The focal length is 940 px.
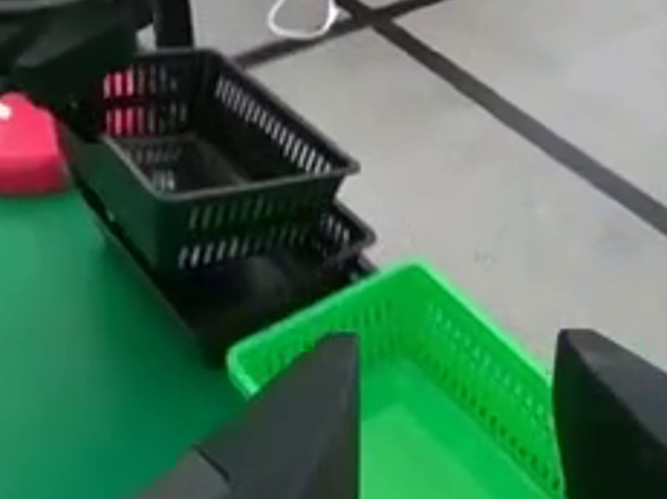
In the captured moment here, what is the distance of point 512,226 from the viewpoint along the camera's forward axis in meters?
1.820

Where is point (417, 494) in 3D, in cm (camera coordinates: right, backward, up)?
(3.9, -43.0, -11.1)

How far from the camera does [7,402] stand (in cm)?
47.6

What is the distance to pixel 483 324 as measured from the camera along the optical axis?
43.3 centimetres

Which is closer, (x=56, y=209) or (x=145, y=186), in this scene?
(x=145, y=186)

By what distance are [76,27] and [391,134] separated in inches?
68.00

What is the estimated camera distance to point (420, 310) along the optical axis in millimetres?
466

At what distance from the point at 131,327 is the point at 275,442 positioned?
1.473ft

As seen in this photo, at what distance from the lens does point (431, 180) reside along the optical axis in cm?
192.4

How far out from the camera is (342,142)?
201.8cm

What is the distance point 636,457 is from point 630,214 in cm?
185.7

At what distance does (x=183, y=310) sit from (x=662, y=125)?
5.930 feet

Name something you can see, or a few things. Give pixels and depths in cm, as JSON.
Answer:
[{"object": "black basket", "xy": [194, 139], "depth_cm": 57.2}]

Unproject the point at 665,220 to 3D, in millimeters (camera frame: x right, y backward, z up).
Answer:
(660, -1834, 58)

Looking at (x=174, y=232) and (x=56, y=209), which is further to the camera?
(x=56, y=209)

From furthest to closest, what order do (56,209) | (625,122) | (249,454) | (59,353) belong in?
(625,122) > (56,209) > (59,353) > (249,454)

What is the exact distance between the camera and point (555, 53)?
2.304 m

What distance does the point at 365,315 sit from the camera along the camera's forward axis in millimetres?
459
